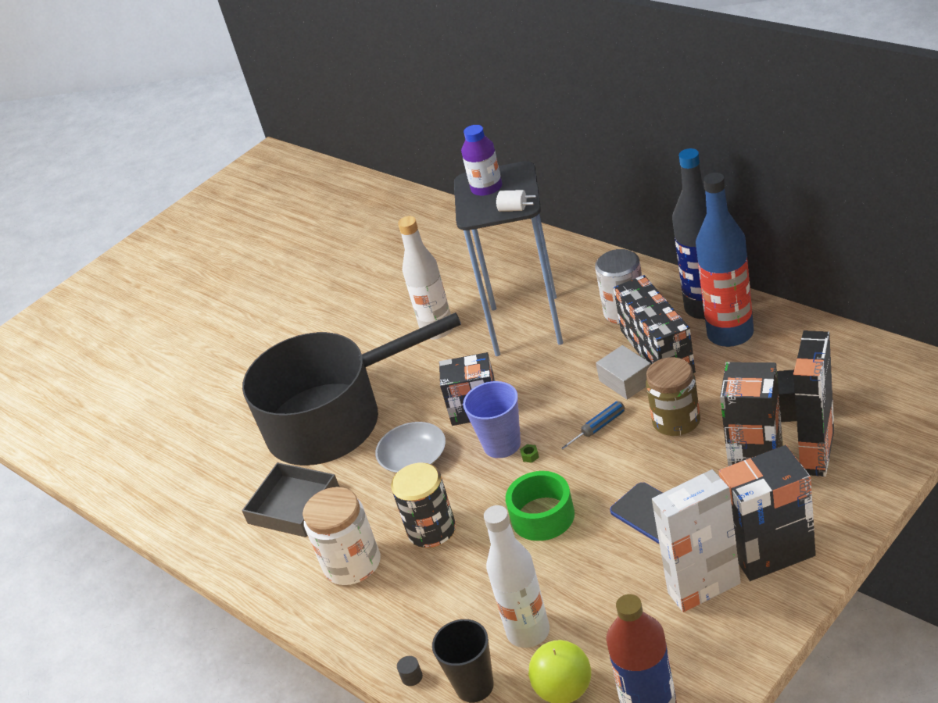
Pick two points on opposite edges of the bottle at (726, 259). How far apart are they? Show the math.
True size ≈ 7.4 cm
Edge pixels: (698, 262), (746, 257)
Apparent size = √((746 - 698)² + (262 - 257)²) = 48 px
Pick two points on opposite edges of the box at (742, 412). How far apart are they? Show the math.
True size ≈ 7.8 cm
Edge pixels: (722, 414), (779, 410)
Apparent size = √((779 - 722)² + (414 - 410)²) = 57 px
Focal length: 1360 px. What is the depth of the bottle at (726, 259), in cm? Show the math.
Depth = focal length · true size / apparent size = 1360 · 7.4 / 48 = 209.7 cm
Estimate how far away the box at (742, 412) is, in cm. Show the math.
Depth = focal length · true size / apparent size = 1360 · 7.8 / 57 = 186.1 cm
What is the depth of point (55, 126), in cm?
485.3
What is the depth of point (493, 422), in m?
2.037
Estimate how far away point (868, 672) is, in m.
2.469
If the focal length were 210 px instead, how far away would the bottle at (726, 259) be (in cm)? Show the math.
Depth = focal length · true size / apparent size = 210 · 7.4 / 48 = 32.4 cm
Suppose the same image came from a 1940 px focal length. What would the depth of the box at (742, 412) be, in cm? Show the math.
Depth = focal length · true size / apparent size = 1940 · 7.8 / 57 = 265.5 cm
